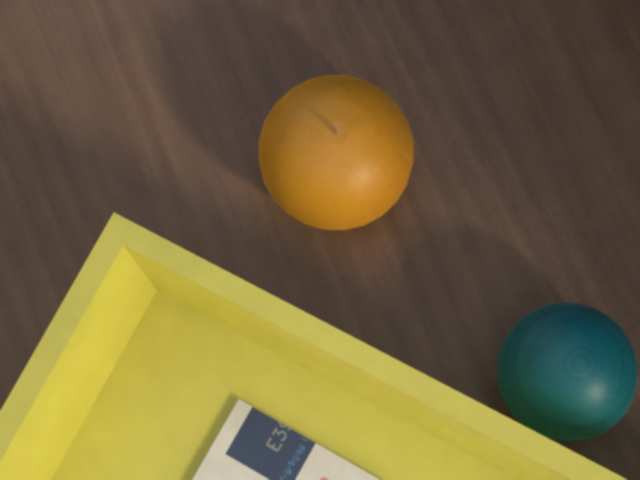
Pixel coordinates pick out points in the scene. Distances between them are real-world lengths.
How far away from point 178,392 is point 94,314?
0.105 m

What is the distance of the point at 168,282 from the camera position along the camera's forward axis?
2.000ft

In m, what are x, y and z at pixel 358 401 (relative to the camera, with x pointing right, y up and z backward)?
(0.019, -0.081, -0.663)

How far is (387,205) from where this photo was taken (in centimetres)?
64.4

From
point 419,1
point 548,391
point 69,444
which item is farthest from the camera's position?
point 419,1

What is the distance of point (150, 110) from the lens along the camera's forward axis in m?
0.698

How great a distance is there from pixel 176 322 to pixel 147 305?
17mm

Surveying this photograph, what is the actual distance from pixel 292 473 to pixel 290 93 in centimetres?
18.7

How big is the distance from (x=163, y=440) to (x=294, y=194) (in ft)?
0.464

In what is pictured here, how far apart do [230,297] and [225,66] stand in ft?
0.617

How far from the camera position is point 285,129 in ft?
2.062

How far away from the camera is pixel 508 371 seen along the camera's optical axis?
2.042 feet

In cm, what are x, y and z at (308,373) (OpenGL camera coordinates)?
(-0.6, -6.7, -66.6)

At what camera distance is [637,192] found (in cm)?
68.9

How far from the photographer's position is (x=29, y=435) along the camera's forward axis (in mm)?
568

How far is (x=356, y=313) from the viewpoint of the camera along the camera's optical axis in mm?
676

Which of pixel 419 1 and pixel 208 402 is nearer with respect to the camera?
pixel 208 402

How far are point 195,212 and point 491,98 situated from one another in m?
0.167

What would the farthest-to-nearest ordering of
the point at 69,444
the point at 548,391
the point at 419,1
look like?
the point at 419,1
the point at 69,444
the point at 548,391

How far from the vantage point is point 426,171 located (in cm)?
69.1

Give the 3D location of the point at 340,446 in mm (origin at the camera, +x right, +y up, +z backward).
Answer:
(10, -103, -659)

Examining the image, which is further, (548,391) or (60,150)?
(60,150)
